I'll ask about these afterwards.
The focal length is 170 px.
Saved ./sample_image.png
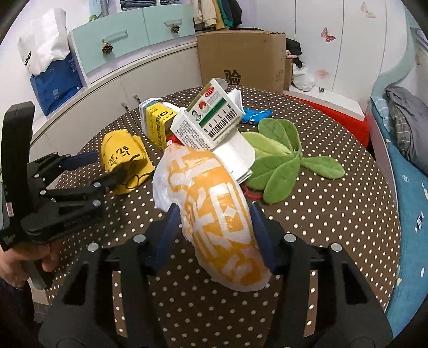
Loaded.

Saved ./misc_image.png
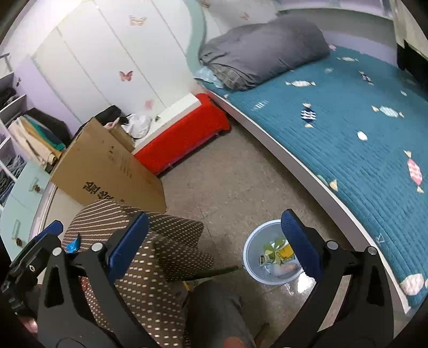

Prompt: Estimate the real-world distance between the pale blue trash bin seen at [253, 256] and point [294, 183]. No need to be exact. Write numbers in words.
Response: Forty-nine centimetres.

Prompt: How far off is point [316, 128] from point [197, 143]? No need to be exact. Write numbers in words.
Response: Ninety-nine centimetres.

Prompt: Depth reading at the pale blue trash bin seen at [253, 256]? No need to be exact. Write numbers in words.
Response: Sixty centimetres.

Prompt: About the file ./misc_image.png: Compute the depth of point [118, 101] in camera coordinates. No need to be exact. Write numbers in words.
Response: One hundred twenty-one centimetres.

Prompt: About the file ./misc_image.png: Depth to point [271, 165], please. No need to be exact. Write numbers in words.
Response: One hundred three centimetres.

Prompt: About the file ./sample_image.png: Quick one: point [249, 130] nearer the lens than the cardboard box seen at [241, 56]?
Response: Yes.

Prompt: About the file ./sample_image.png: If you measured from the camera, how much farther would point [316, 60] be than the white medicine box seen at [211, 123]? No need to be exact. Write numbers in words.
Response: Eighty-one centimetres.

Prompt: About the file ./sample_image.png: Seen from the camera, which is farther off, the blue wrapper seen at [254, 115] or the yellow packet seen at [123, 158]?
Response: The blue wrapper.

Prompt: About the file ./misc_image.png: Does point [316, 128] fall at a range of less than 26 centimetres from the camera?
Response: No.

